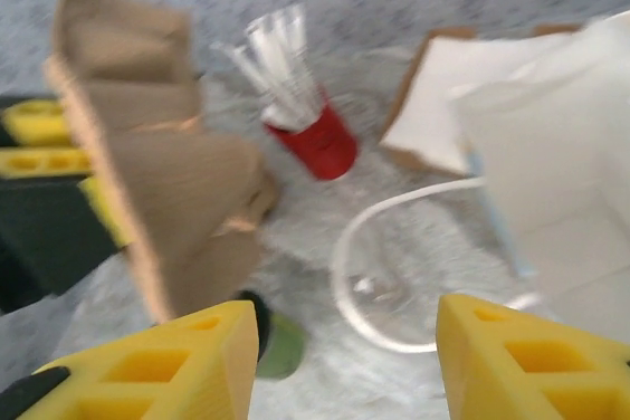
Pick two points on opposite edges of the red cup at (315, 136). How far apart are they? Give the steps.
True span: about 8.1 cm
Opposite edges: (296, 156), (338, 114)
Span in the image = sqrt((338 - 296)^2 + (156 - 114)^2) = 59 px
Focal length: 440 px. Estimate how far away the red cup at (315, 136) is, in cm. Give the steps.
Depth = focal length * true span / span in the image = 440 * 8.1 / 59 = 60.4 cm
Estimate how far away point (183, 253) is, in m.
0.125
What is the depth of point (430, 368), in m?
0.449
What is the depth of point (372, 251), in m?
0.553
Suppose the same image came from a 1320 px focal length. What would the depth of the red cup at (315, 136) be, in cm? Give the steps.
Depth = focal length * true span / span in the image = 1320 * 8.1 / 59 = 181.2 cm
